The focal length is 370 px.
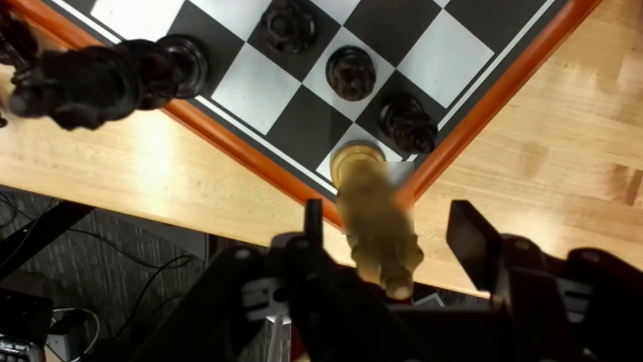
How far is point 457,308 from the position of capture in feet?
0.317

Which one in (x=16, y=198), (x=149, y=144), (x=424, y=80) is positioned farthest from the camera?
(x=16, y=198)

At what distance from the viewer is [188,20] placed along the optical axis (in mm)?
211

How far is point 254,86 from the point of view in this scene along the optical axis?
0.733 ft

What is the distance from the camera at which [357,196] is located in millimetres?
176

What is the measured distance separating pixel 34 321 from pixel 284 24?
80.6 cm

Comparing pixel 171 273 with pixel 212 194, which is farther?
pixel 171 273

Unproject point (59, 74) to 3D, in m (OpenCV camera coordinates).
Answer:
(-0.082, -0.033, 0.115)

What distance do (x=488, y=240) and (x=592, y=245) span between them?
0.695 feet

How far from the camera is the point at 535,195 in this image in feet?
0.870

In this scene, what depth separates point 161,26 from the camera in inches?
8.37

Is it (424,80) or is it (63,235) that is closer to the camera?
(424,80)

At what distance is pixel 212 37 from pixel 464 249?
0.177 meters

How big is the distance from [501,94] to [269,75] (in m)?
0.141

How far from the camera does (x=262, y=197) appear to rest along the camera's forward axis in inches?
10.51

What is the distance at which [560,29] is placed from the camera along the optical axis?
0.692 feet

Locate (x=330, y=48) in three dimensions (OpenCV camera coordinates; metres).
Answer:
(0.005, -0.078, 0.214)

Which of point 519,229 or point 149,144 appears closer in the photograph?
point 149,144

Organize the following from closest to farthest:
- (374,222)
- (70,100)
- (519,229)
(70,100) → (374,222) → (519,229)

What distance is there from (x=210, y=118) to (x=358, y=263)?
0.143m

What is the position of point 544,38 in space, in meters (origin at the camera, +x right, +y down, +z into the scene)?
(0.128, -0.082, 0.213)

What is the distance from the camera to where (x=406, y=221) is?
15.3cm

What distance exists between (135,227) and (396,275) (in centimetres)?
138.5
